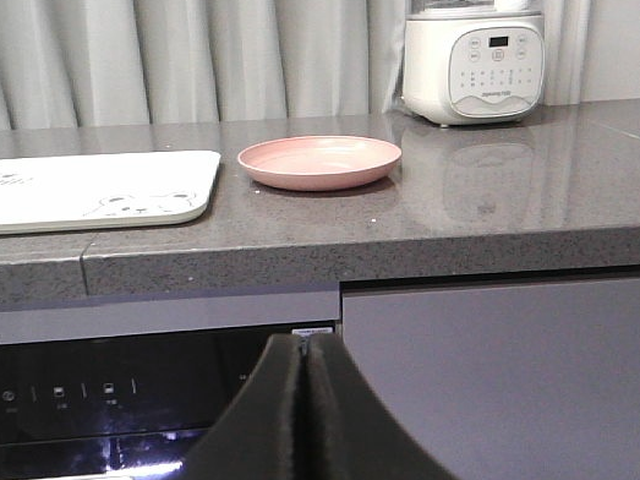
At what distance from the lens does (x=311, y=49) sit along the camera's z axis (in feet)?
3.671

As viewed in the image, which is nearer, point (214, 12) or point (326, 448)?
point (326, 448)

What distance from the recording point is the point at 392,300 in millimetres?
581

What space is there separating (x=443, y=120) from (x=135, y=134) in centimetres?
52.3

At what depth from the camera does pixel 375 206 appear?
0.635m

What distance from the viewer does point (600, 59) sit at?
1.155 m

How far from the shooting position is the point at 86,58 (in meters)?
1.088

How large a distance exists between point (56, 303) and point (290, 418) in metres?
0.524

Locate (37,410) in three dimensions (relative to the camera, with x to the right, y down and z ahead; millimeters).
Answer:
(-278, 168, 600)

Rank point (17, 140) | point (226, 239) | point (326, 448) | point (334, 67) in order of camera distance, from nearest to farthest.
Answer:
point (326, 448), point (226, 239), point (17, 140), point (334, 67)

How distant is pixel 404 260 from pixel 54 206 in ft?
1.260

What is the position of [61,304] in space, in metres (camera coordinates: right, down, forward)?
(-0.236, 0.059, 0.555)

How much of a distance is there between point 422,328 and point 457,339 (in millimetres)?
37

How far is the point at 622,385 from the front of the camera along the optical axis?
641 mm

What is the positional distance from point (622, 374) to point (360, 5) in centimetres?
75.1

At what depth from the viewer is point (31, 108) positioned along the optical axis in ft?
3.662

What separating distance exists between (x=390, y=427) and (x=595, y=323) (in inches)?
23.19

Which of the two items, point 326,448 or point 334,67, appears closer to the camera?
point 326,448

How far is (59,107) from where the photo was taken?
1.102 m

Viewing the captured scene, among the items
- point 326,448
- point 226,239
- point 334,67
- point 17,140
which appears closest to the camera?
point 326,448

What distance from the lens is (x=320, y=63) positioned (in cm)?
112.6

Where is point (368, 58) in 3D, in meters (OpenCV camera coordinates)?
(0.091, -0.339, 1.129)
